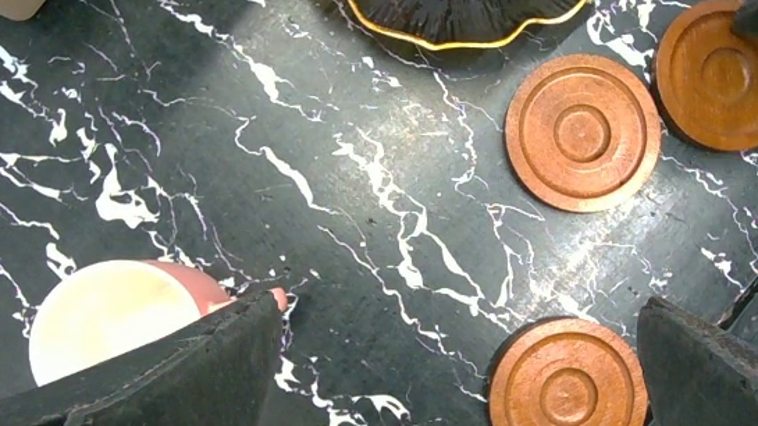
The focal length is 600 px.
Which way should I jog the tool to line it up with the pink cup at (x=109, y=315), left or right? left
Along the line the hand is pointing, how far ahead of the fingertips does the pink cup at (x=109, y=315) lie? 0.080 metres
